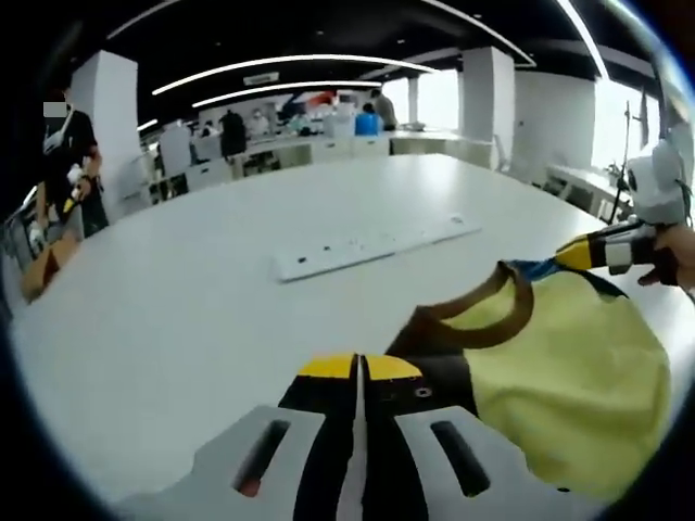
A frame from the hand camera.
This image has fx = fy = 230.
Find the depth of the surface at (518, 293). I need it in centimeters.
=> 17.6
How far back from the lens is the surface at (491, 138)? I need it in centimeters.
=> 291.8
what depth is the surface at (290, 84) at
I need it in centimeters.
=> 448.7
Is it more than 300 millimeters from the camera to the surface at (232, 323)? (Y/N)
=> N
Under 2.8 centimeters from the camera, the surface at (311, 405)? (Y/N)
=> N
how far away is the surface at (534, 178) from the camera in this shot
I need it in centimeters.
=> 253.8
